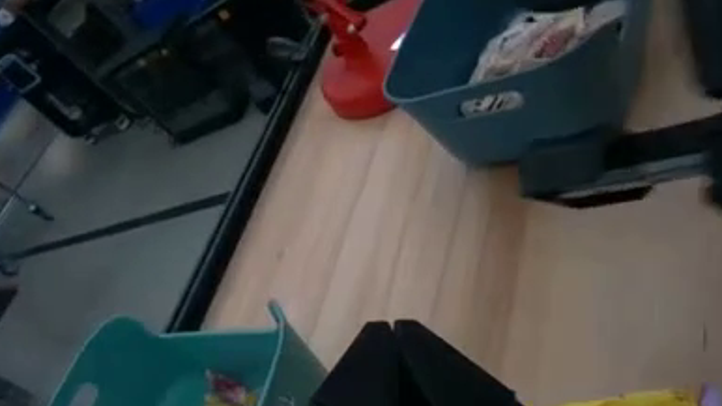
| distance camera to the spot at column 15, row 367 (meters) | 2.69 |
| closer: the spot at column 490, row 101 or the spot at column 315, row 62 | spot at column 490, row 101 |
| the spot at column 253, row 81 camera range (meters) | 2.74 |
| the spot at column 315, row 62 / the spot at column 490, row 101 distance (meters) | 0.36 |
